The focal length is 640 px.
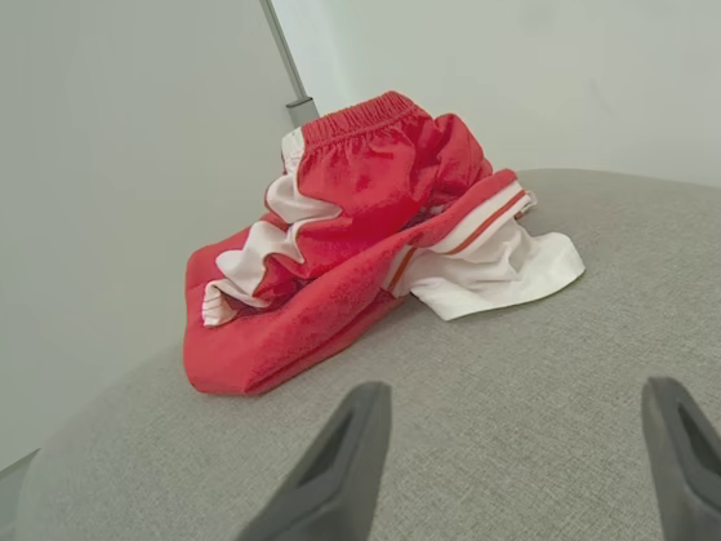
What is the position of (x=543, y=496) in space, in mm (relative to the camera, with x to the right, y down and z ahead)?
(65, 83, 219)

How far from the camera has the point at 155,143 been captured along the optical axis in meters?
1.07

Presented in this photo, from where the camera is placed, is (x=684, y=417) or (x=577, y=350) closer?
(x=684, y=417)

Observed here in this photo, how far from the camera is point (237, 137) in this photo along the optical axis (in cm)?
111.8

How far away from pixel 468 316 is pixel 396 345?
0.04m

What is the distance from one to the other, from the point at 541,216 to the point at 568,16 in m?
0.34

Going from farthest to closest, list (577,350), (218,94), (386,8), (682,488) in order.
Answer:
(218,94) > (386,8) > (577,350) > (682,488)

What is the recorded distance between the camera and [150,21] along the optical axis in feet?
3.43

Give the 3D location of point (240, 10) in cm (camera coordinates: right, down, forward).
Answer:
(-16.5, -38.0, 109.5)

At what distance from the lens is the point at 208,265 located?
520mm

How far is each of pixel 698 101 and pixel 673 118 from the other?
0.112 feet

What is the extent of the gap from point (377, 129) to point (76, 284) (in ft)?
2.50

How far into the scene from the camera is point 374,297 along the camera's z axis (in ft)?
1.22

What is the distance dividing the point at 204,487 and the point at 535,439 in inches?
6.93

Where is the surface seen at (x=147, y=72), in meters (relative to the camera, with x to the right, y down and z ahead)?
(-0.284, -0.269, 1.050)

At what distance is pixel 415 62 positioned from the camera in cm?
97.7

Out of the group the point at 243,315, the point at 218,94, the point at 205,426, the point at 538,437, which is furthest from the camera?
the point at 218,94

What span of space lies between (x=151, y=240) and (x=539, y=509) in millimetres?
946

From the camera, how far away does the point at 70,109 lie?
1.02m

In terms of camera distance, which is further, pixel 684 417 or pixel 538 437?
pixel 538 437

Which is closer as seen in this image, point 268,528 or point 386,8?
point 268,528

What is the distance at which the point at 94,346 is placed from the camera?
106.0 centimetres

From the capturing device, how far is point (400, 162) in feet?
1.30
